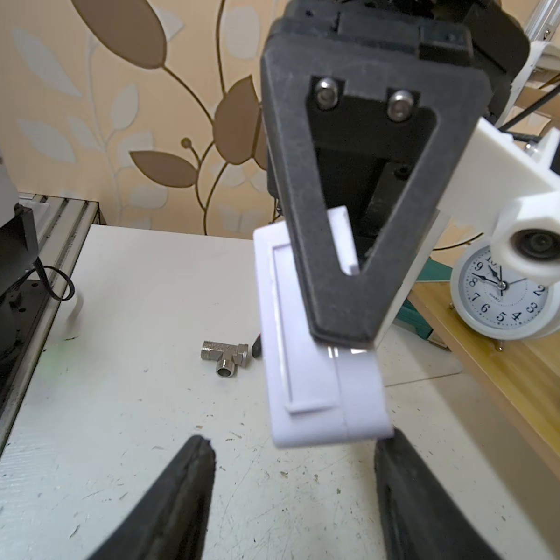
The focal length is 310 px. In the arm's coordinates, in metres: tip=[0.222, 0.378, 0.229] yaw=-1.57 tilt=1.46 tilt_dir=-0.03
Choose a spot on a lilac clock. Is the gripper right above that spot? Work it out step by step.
Lilac clock: pixel (314, 388)
Going straight down, the gripper lands at: (292, 453)
Offset right in the picture ~ -0.004 m
Offset up in the picture ~ -0.003 m
Picture right, in the arm's axes = (cos(yaw), sin(yaw)) = (cos(-1.57), sin(-1.57)) = (0.001, -1.000)
Picture up, in the arm's axes = (-sin(yaw), cos(yaw)) = (1.000, 0.001)
Move = offset right * picture right + offset up * picture up = -0.004 * (0.001, -1.000) + (-0.003) * (1.000, 0.001) = (-0.003, 0.004) m
Target = tip + move = (0.222, 0.378) + (-0.003, 0.004) = (0.219, 0.382) m
Distance to move = sqrt((-0.003)**2 + 0.004**2) = 0.005 m
Lined up (within 0.02 m)? 0.005 < 0.02, so yes
